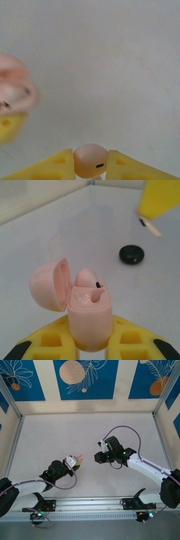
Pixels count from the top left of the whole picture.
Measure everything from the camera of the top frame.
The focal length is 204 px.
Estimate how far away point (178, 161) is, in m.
0.200
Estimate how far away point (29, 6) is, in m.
0.352
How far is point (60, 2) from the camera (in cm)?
31.4
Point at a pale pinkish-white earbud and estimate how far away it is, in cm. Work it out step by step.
Location: (89, 163)
Edges: (87, 179), (91, 143)
Size in pixels = √((91 − 87)² + (179 − 143)²) = 36 px
Physical size ≈ 1.5 cm
Depth = focal length × physical size / size in pixels = 204 × 1.5 / 36 = 8.5 cm
